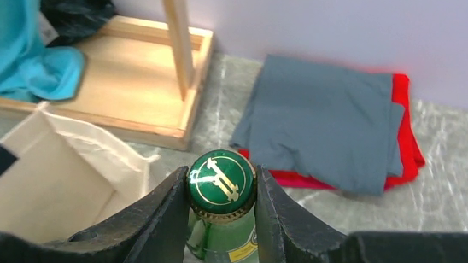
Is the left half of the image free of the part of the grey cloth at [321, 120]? yes
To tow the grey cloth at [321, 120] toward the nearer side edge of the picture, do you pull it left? no
